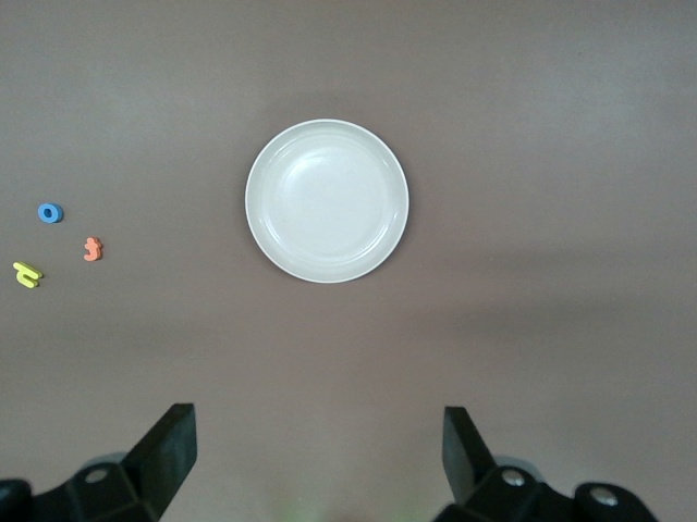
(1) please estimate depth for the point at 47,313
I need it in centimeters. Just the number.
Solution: 56.9
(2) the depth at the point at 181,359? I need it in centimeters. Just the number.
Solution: 58.5
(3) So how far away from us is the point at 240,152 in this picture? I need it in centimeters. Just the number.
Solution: 52.2
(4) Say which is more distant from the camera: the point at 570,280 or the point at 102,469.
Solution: point at 570,280
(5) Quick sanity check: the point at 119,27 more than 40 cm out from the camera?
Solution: Yes.
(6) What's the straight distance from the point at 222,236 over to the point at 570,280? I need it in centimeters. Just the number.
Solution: 46.1
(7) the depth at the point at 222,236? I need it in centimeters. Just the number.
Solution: 54.6
